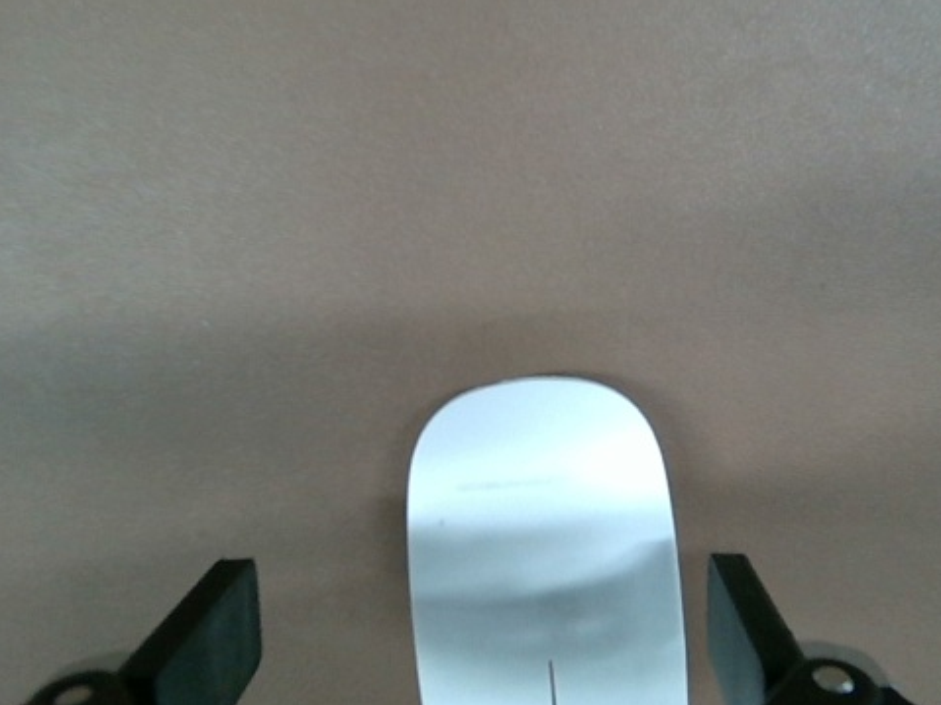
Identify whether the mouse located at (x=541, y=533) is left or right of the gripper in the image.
Right
